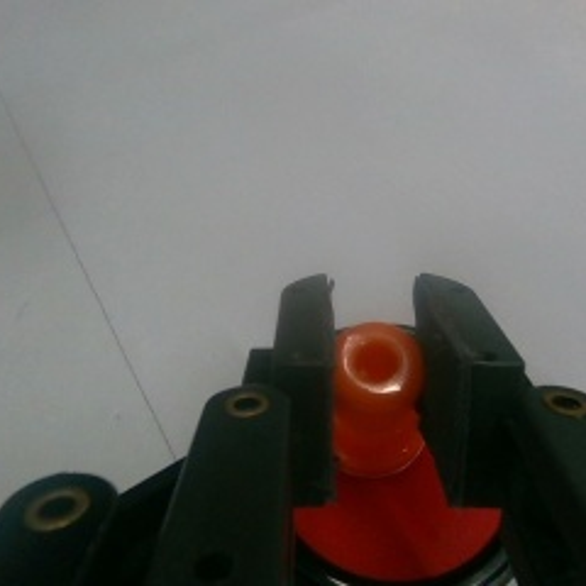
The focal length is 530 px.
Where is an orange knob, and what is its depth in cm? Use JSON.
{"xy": [379, 367], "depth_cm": 9.3}
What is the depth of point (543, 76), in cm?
24.2
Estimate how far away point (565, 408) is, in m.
0.070
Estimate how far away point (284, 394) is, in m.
0.074
